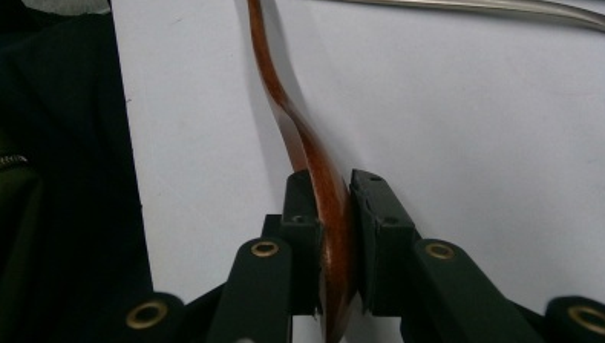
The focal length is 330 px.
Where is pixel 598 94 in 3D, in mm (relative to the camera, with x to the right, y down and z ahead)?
(100, -26, 113)

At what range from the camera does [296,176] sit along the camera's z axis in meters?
0.096

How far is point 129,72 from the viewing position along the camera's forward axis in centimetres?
15.1

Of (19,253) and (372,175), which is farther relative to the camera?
(19,253)

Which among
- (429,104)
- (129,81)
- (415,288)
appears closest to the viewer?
(415,288)

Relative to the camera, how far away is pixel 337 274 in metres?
0.072

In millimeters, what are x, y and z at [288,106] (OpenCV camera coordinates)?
(-5, -23, 120)

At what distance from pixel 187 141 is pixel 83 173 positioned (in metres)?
0.163

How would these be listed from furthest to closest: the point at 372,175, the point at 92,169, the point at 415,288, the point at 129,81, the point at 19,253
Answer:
1. the point at 92,169
2. the point at 19,253
3. the point at 129,81
4. the point at 372,175
5. the point at 415,288

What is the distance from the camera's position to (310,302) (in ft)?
0.235

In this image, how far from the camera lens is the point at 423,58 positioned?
129 mm

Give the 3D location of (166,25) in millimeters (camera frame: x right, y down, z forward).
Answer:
(-65, -70, 158)

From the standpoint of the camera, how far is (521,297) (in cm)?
9.5

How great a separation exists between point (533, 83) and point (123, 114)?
26.6 cm

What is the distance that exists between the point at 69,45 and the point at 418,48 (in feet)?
0.967

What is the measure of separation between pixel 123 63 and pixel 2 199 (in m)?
0.120

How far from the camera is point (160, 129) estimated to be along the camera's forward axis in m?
0.137

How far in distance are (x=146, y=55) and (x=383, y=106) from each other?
0.363ft

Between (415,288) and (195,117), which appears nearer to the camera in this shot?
(415,288)

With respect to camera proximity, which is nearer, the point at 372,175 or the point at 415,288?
the point at 415,288

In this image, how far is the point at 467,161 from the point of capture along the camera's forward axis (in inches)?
4.40

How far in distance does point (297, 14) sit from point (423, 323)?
133 millimetres

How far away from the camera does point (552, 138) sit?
11.0cm
